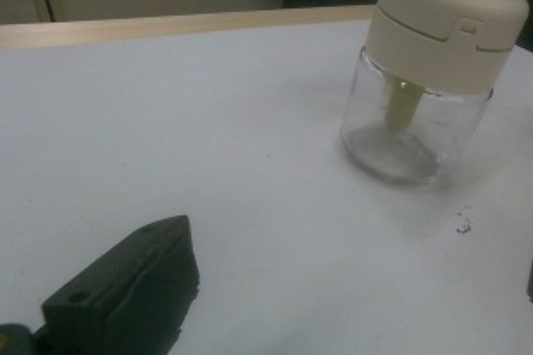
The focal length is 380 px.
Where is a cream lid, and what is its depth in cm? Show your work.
Location: (438, 43)
Edges: (366, 47), (511, 47)
Apparent size = 511 − 366 = 145 px
Actual size ≈ 7.5 cm
Depth = focal length × actual size ÷ apparent size = 380 × 7.5 ÷ 145 = 19.7 cm
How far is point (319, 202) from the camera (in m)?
0.222
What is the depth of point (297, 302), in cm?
17.2
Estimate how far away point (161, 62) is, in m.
0.300
